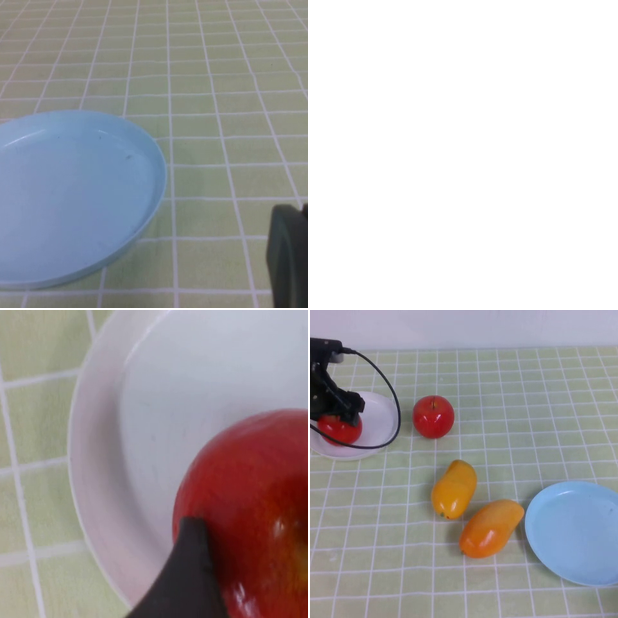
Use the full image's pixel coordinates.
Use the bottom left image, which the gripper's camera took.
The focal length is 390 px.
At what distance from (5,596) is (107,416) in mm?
114

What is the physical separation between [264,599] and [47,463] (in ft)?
0.501

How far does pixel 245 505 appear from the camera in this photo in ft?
0.342

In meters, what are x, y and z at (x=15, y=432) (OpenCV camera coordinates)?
(-0.077, -0.018, 0.222)

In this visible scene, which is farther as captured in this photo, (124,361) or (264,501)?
(124,361)

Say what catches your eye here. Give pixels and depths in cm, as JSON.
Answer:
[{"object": "apple", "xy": [285, 509], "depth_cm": 10.3}, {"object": "white plate", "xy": [158, 406], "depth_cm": 20.8}]

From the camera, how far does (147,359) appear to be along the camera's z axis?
8.28 inches

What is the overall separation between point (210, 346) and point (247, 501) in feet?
0.410

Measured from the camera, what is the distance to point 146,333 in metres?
0.210

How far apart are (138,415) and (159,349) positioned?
0.037 meters

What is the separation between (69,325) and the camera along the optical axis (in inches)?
8.66

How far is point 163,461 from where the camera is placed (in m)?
0.206

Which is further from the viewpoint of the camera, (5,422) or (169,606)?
(5,422)

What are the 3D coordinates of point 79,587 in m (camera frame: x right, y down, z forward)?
(-0.040, 0.067, 0.211)

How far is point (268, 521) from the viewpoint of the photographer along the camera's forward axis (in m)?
0.102

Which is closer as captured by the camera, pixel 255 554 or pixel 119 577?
pixel 255 554

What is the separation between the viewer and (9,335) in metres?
0.226

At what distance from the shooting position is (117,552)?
0.638 feet
